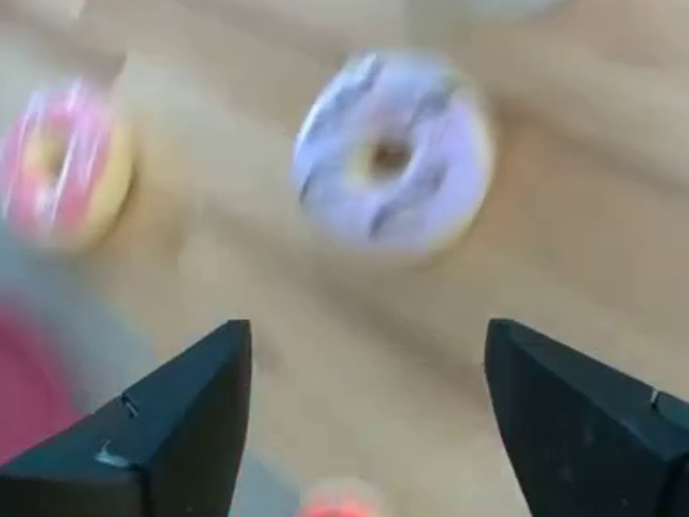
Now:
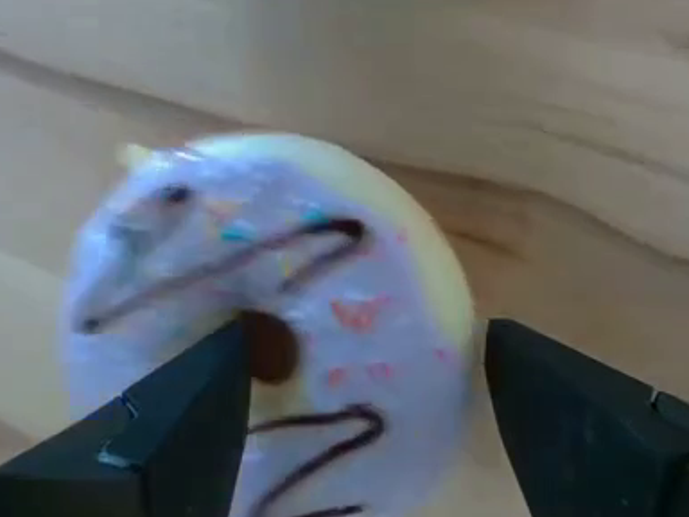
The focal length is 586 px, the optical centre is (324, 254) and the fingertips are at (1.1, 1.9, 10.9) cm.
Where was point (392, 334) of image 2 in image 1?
[451, 147]
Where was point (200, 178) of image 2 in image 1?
[386, 58]
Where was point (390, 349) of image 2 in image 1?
[449, 153]
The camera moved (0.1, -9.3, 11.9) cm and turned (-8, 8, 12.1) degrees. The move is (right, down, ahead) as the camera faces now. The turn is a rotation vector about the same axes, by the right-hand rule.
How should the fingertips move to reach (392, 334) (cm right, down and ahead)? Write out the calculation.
Same point in image 1: (451, 147)
Lens distortion: small
Corrected for the turn = (451, 147) rotated by (8, -8, -12.1) degrees = (337, 46)
Disparity in y = 46 - 334 = -288 px
Pixels from centre = 46 - 254 = -208 px
Depth = (focal length * move down - pixels from centre * move ahead) / disparity = (586 * (-9.3) - (-208) * 11.9) / (-288) = (-5449.8 - (-2475.2)) / (-288) = -2974.6 / (-288) = 10.3 cm
Right of the camera = (x - centre x) * depth / focal length = (392 - 324) * 10.3 / 586 = 1.2 cm
Down from the camera = (y - centre y) * depth / focal length = (334 - 254) * 10.3 / 586 = 1.4 cm
Offset = (right, down, depth) - fingertips = (1.2, 1.4, 10.3) - (1.1, 1.9, 10.9) = (0.1, -0.5, -0.6) cm
If I closed now, would that point be between the fingertips? yes
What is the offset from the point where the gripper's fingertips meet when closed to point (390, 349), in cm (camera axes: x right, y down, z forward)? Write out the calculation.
Same point in image 1: (449, 153)
Lens distortion: small
Corrected for the turn = (449, 153) rotated by (8, -8, -12.1) degrees = (336, 53)
Disparity in y = 53 - 349 = -296 px
Pixels from centre = 53 - 254 = -201 px
Depth = (focal length * move down - pixels from centre * move ahead) / disparity = (586 * (-9.3) - (-201) * 11.9) / (-296) = (-5449.8 - (-2391.9)) / (-296) = -3057.9 / (-296) = 10.3 cm
Right of the camera = (x - centre x) * depth / focal length = (390 - 324) * 10.3 / 586 = 1.2 cm
Down from the camera = (y - centre y) * depth / focal length = (349 - 254) * 10.3 / 586 = 1.7 cm
Offset = (right, down, depth) - fingertips = (1.2, 1.7, 10.3) - (1.1, 1.9, 10.9) = (0.1, -0.2, -0.6) cm
If I closed now, would that point be between the fingertips? yes
